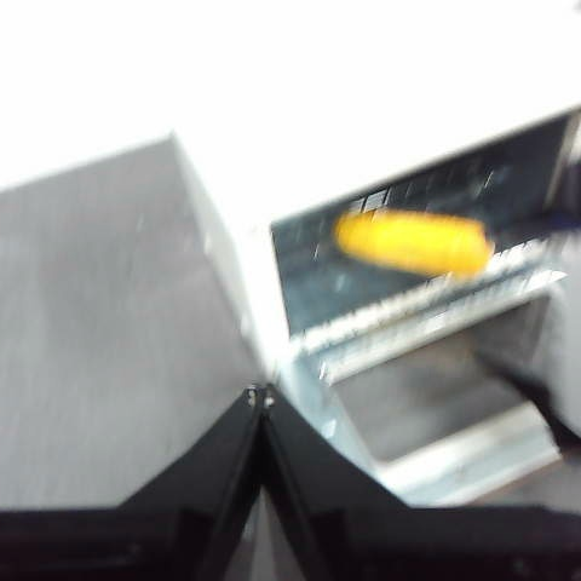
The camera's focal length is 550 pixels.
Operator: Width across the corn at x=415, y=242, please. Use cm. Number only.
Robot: 5
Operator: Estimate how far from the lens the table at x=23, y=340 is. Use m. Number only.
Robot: 0.61
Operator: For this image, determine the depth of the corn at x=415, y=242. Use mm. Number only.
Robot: 441
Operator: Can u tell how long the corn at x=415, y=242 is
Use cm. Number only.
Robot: 13
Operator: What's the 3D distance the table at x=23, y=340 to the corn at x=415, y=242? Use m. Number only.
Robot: 0.43
